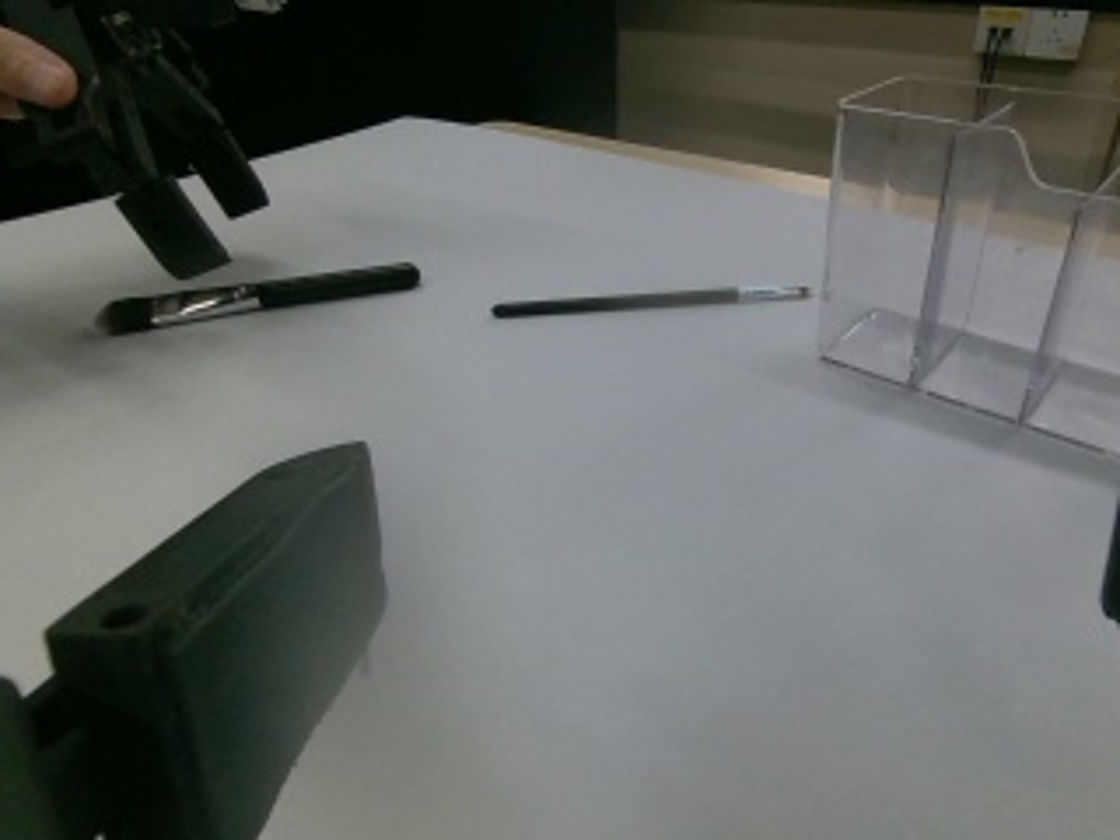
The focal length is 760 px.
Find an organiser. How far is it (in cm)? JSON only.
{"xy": [1048, 215], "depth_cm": 23.0}
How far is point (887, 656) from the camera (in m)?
0.193
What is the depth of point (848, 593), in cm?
21.0
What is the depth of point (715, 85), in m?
1.610
